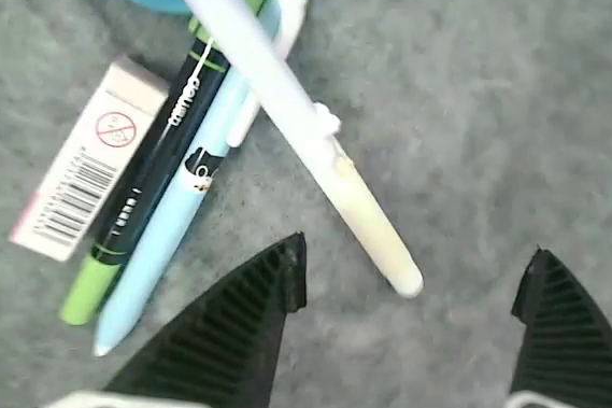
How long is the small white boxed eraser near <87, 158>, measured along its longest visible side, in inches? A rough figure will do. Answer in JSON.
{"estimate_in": 2}

